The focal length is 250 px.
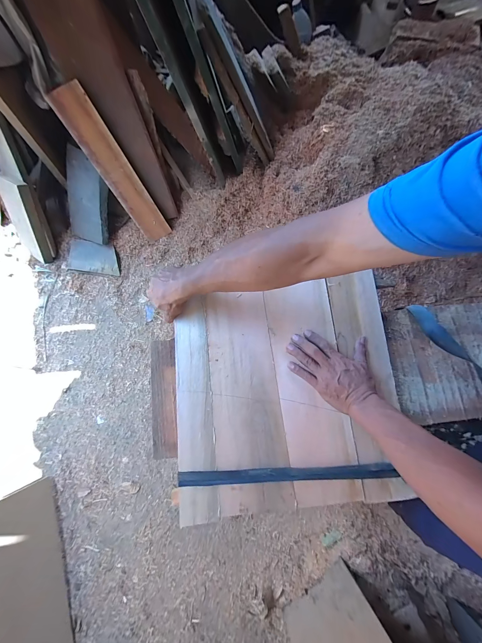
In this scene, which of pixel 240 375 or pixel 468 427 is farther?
pixel 468 427

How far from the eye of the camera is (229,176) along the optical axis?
3.185 feet

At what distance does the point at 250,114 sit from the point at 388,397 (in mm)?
906

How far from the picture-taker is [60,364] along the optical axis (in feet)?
3.339

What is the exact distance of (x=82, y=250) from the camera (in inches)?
43.06

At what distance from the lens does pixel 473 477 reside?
247 mm

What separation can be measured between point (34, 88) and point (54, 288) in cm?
69.4

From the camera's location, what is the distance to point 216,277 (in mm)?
363

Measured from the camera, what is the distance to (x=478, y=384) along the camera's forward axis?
20.54 inches

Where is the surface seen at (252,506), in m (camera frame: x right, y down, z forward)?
(0.020, 0.320, 0.433)

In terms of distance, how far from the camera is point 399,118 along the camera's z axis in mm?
792

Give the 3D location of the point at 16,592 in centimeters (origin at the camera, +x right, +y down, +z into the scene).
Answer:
(-66.4, 80.0, 74.3)

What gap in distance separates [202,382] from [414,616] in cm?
104.9

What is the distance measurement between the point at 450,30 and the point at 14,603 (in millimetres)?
2542

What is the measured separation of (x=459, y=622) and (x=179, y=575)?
37.87 inches

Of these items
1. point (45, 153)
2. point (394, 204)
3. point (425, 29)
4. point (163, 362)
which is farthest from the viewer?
point (425, 29)

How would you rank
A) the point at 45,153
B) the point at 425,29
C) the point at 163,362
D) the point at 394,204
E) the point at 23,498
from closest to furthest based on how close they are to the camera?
the point at 394,204 → the point at 163,362 → the point at 23,498 → the point at 45,153 → the point at 425,29

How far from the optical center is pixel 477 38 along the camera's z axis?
1.013m

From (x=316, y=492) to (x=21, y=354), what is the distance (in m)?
1.211

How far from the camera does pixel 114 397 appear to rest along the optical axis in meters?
0.984

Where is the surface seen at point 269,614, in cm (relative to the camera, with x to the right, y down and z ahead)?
(9.6, 99.0, 84.8)

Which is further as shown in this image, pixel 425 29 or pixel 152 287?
pixel 425 29

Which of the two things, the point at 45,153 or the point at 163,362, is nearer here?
the point at 163,362
